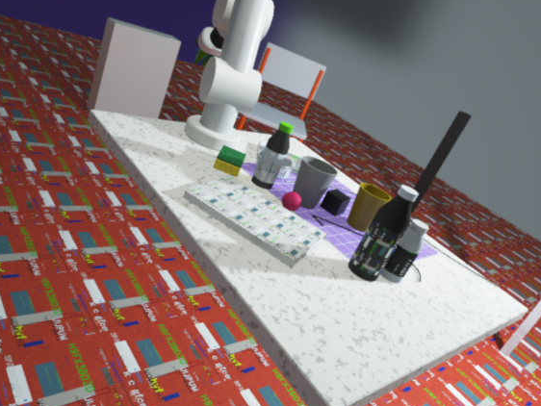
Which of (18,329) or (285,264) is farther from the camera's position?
(18,329)

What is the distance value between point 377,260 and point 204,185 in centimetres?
33.6

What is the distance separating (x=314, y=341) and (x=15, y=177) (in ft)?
6.097

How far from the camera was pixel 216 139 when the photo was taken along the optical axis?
1.024 m

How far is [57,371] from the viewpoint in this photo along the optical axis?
1238mm

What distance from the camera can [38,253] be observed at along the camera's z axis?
5.287 ft

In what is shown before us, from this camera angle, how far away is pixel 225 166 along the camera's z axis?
3.068 feet

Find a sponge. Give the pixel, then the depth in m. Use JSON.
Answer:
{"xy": [229, 161], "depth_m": 0.930}

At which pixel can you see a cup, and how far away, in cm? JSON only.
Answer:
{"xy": [366, 206], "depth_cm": 92.2}

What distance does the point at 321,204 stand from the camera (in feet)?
3.221

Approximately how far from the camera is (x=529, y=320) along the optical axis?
221.2 cm

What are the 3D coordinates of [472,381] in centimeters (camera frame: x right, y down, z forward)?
(89.1, 78.9, 198.4)

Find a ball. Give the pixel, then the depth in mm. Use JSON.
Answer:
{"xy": [291, 201], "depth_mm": 874}

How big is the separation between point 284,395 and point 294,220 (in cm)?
89.3

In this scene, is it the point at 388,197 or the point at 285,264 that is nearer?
the point at 285,264

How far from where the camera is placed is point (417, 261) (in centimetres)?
93.5

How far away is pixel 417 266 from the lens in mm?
909

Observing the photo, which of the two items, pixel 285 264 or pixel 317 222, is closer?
pixel 285 264

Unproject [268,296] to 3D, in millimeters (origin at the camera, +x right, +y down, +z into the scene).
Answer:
(-3, 131, 619)

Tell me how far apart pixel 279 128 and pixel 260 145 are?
259 millimetres

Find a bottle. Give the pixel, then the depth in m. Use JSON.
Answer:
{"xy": [272, 157], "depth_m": 0.919}
